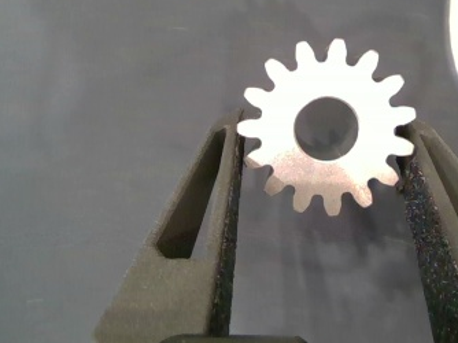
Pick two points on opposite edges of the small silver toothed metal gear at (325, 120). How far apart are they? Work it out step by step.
Actual size ≈ 3.6 cm
Edge pixels: (305, 43), (345, 192)
Size in the image = √((345 − 305)² + (192 − 43)²) = 154 px
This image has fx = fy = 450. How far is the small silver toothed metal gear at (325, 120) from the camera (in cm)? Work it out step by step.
Distance from the camera = focal length × actual size / size in the image = 450 × 3.6 / 154 = 10.5 cm
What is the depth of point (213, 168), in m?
0.100
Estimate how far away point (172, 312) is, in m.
0.068
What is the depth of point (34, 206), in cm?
18.3
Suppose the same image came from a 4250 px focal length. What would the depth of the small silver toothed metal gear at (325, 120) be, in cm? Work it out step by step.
Distance from the camera = focal length × actual size / size in the image = 4250 × 3.6 / 154 = 99.4 cm
